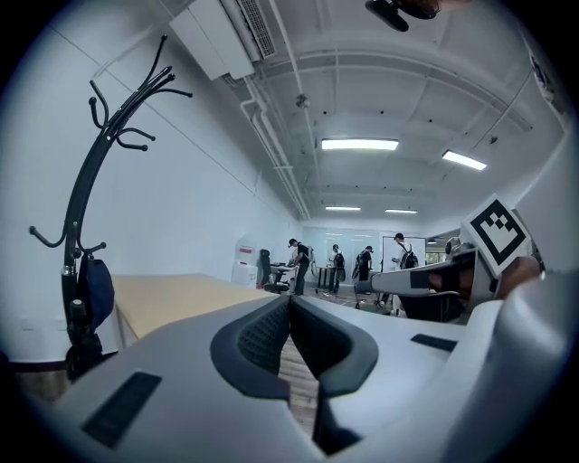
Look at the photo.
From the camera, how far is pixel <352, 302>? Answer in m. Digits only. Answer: 3.20
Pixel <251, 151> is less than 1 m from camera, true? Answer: Nope
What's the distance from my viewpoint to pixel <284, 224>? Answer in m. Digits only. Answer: 4.39
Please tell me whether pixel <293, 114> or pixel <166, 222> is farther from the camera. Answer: pixel <293, 114>
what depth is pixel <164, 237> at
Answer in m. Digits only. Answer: 1.06
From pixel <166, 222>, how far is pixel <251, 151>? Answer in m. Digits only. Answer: 1.97
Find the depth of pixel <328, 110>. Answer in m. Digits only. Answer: 2.16
